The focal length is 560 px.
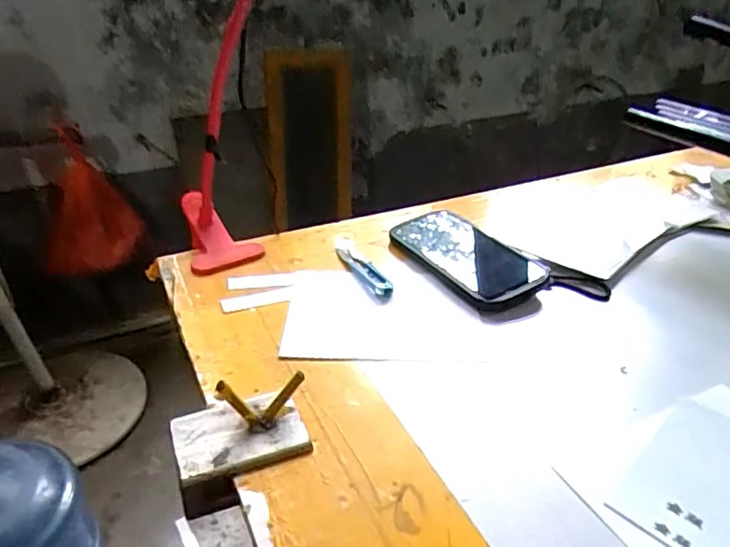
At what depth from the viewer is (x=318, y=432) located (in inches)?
14.55

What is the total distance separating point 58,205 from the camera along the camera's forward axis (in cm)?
135.6

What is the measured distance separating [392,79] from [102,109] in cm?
73.3

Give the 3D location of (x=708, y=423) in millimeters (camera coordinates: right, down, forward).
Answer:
(235, 102, 382)

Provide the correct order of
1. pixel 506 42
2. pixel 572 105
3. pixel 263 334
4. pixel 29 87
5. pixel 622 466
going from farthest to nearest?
pixel 572 105
pixel 506 42
pixel 29 87
pixel 263 334
pixel 622 466

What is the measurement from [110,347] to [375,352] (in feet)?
4.212

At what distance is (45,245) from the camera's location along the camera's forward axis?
1.393 metres

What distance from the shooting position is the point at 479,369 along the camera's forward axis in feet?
1.403

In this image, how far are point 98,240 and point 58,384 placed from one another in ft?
1.169

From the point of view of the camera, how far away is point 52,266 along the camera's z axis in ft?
4.644

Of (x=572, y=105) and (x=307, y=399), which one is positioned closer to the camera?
(x=307, y=399)

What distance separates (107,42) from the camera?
131.0 cm

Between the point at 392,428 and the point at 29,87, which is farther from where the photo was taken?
the point at 29,87

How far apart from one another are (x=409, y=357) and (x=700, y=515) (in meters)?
0.208

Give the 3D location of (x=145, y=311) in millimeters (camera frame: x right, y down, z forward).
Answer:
(-596, 103, 1519)

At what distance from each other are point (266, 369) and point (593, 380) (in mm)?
247

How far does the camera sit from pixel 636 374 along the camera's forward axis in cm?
42.5

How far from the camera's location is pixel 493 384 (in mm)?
415

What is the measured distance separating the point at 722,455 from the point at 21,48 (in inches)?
57.29

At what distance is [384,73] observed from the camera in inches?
59.41

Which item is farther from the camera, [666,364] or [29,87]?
[29,87]

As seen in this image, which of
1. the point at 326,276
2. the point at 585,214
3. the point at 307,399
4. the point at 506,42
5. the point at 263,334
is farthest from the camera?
the point at 506,42

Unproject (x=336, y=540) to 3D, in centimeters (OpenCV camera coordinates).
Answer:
(-1.6, 14.6, 30.4)
